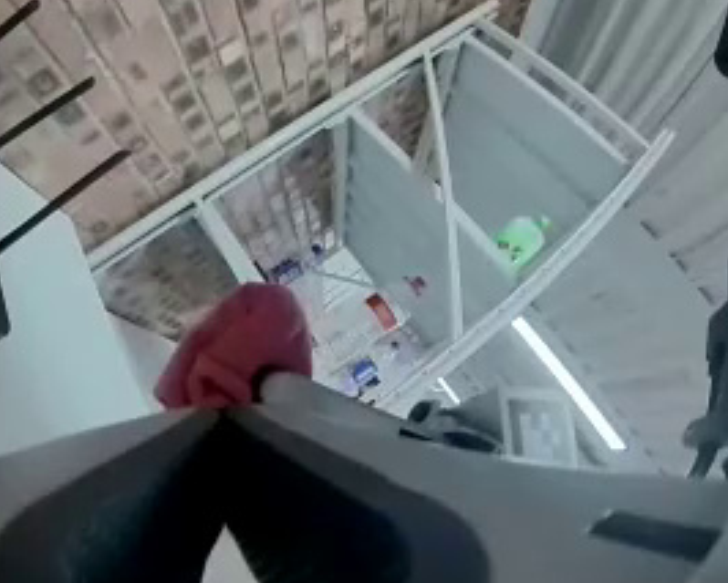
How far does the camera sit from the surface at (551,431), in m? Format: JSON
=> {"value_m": 0.253}
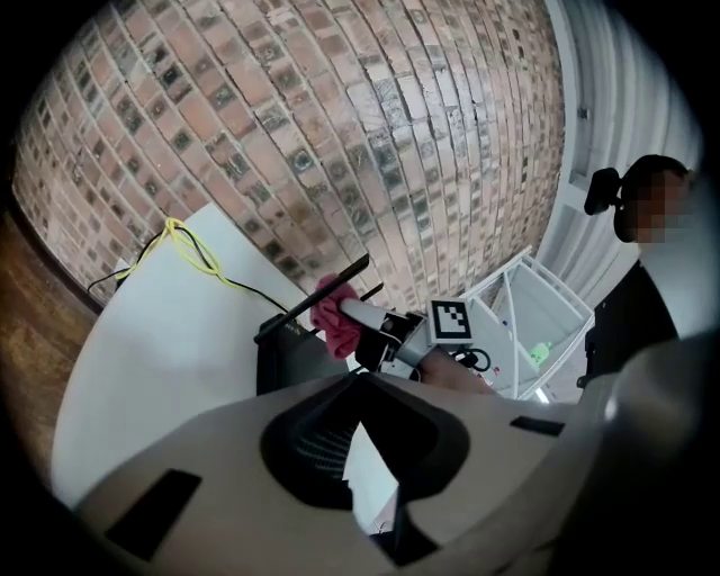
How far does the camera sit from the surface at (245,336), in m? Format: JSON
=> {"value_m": 0.235}
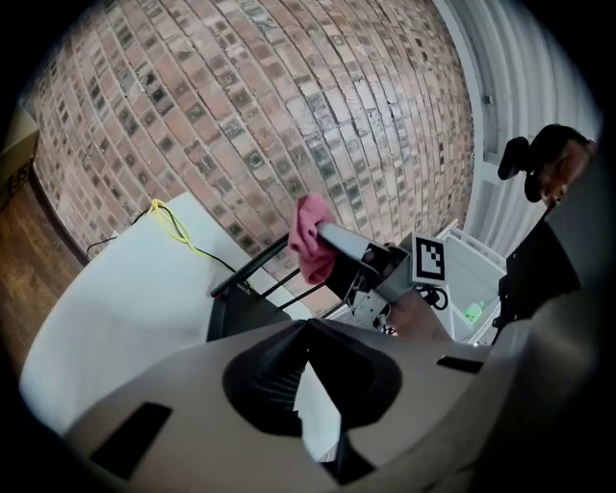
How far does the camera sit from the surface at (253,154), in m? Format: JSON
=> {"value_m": 0.370}
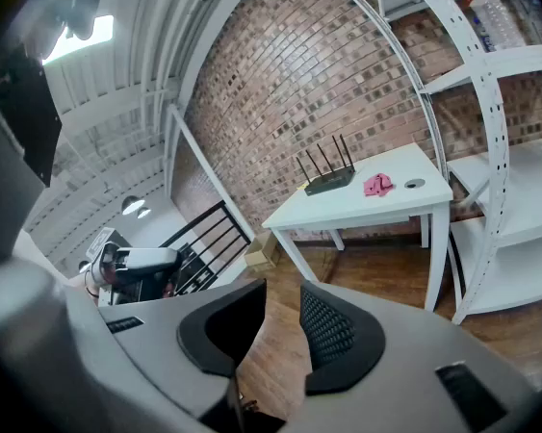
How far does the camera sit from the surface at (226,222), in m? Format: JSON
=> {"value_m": 2.315}
